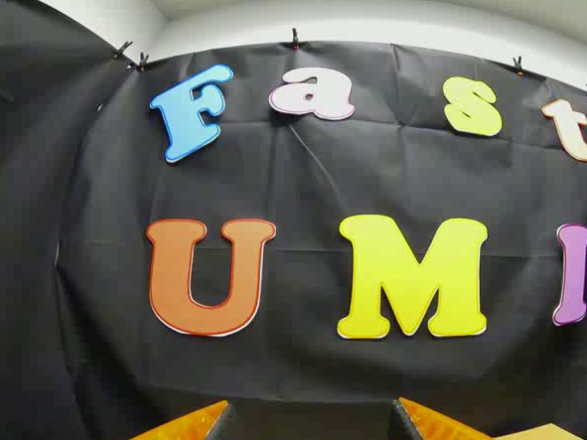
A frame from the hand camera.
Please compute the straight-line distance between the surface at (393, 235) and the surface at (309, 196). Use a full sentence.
The segment joining the surface at (393, 235) and the surface at (309, 196) has a length of 215 millimeters.
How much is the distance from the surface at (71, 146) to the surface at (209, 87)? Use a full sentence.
The real-world distance between the surface at (71, 146) and the surface at (209, 87) is approximately 454 millimeters.
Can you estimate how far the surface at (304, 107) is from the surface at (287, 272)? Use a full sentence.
The real-world distance between the surface at (287, 272) and the surface at (304, 107) is approximately 497 millimeters.
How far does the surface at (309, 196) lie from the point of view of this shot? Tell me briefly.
The scene depth at the surface at (309, 196) is 725 millimeters.
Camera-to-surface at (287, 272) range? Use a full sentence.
From where the picture was taken, the surface at (287, 272) is about 668 millimeters away.
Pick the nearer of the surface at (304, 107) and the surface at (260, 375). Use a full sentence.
Measured from the camera, the closer of the surface at (304, 107) and the surface at (260, 375) is the surface at (260, 375).
